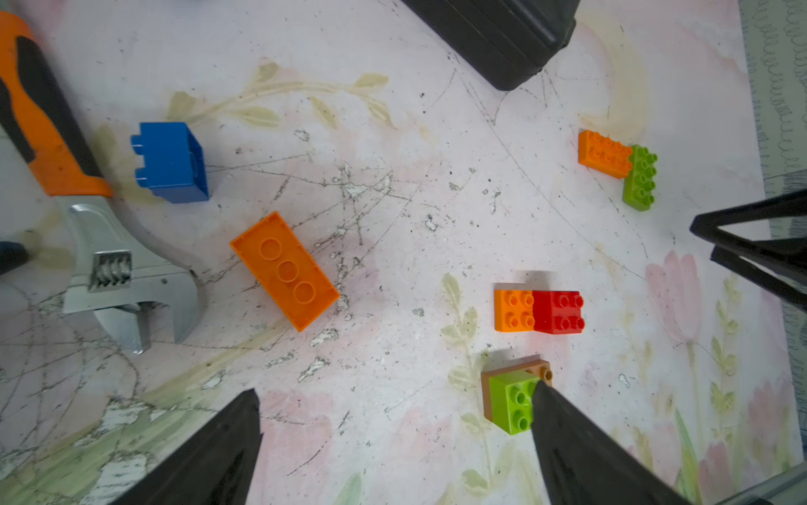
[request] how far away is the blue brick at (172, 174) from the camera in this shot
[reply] ~14 centimetres
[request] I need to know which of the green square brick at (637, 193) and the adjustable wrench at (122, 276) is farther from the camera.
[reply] The green square brick
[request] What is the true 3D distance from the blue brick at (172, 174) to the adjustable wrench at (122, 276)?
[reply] ~6 centimetres
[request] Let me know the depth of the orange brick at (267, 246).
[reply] ~17 centimetres
